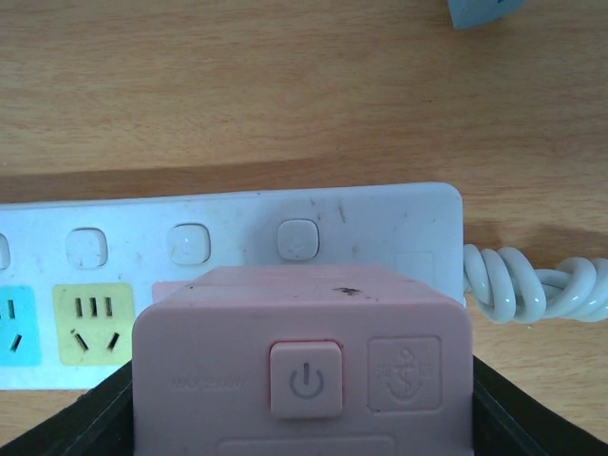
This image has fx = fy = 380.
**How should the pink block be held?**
Firmly, by its two sides.

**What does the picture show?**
A pink block with a power-symbol button is held in front of a white power strip with colored sockets on a wooden surface.

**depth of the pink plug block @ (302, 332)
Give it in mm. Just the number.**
66

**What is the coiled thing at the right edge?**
A white coiled cord.

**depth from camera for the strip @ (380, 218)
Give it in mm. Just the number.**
136

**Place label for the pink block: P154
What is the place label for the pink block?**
The place label is P154.

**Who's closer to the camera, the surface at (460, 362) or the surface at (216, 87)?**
surface at (460, 362)

